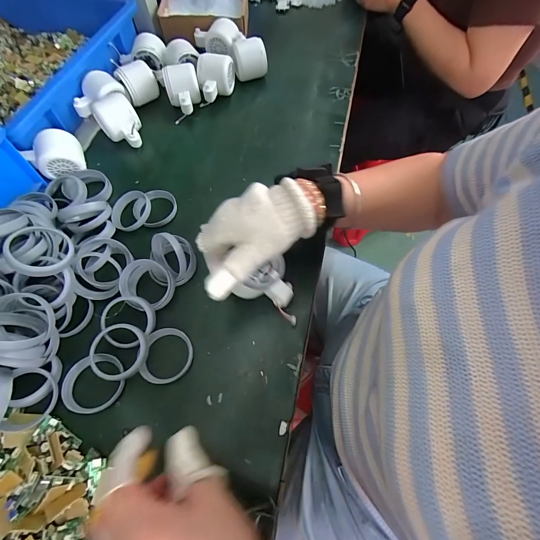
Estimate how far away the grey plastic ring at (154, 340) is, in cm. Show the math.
Edge pixels: (166, 327), (166, 384)
Real size ≈ 6.3 cm
Apparent size = 384 - 327 = 57 px
Focal length ≈ 290 px
Depth = focal length × real size / apparent size = 290 × 6.3 / 57 = 32.1 cm
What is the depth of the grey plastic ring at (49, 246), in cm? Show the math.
Edge pixels: (2, 252), (74, 252)
Real size ≈ 7.8 cm
Apparent size = 74 - 2 = 72 px
Depth = focal length × real size / apparent size = 290 × 7.8 / 72 = 31.4 cm
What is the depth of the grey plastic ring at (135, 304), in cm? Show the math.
Edge pixels: (100, 321), (156, 321)
Real size ≈ 6.4 cm
Apparent size = 156 - 100 = 56 px
Depth = focal length × real size / apparent size = 290 × 6.4 / 56 = 33.1 cm
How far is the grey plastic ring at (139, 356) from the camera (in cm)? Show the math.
Edge pixels: (89, 352), (148, 351)
Real size ≈ 6.5 cm
Apparent size = √((148 - 89)² + (352 - 351)²) = 59 px
Depth = focal length × real size / apparent size = 290 × 6.5 / 59 = 31.9 cm
